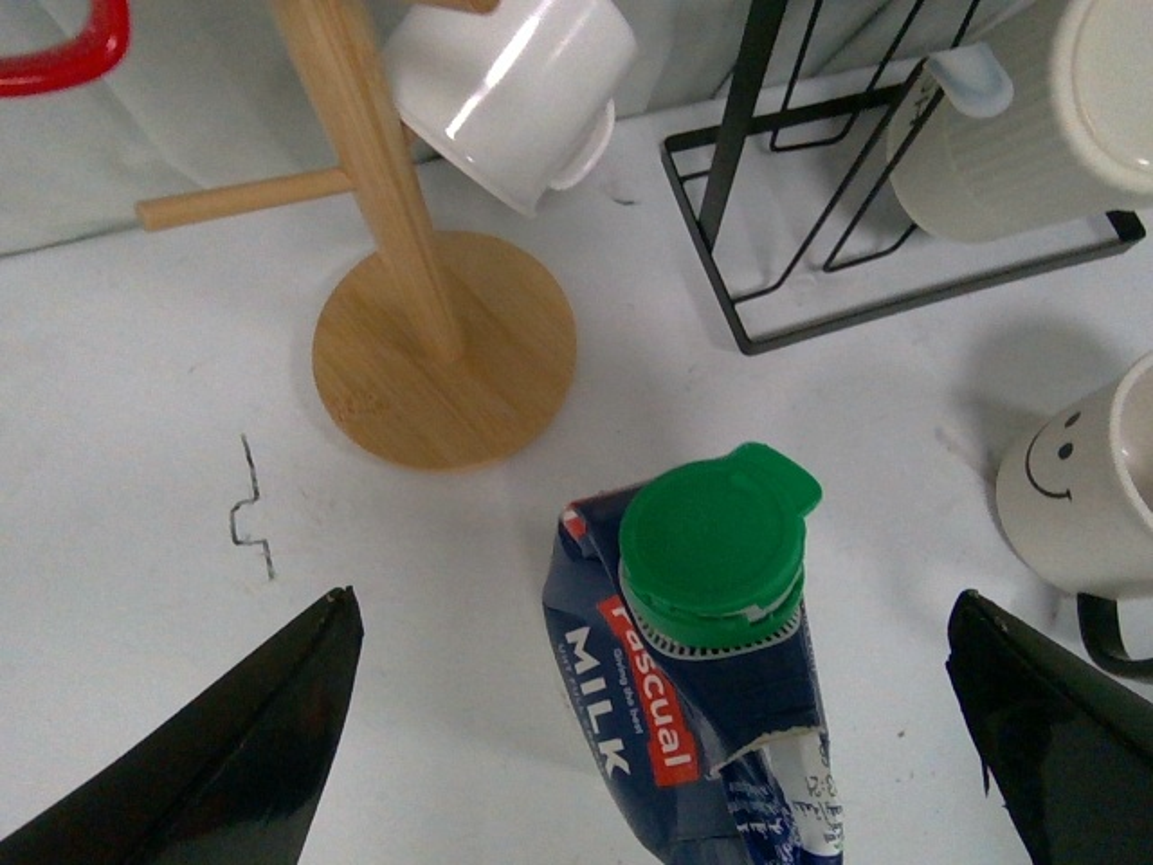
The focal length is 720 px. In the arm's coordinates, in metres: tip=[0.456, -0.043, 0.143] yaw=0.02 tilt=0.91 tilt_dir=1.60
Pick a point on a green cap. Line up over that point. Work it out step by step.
Green cap: at (712, 543)
Where the gripper would land: (629, 617)
Gap right in the picture ≈ 0.014 m
Gap up in the picture ≈ 0.011 m
Picture right, in the arm's axes = (cos(yaw), sin(yaw)) = (cos(0.02), sin(0.02)) = (1.000, 0.020)
Picture up, in the arm's axes = (-sin(yaw), cos(yaw)) = (-0.020, 1.000)
Move = gap right · picture right + gap up · picture up = 0.014 · (1.000, 0.020) + 0.011 · (-0.020, 1.000) = (0.014, 0.011) m
Target = tip + move = (0.456, -0.043) + (0.014, 0.011) = (0.470, -0.032) m
Distance to move = √(0.014² + 0.011²) = 0.018 m
Lined up before moving (within 0.02 m)? 0.018 < 0.02, so yes
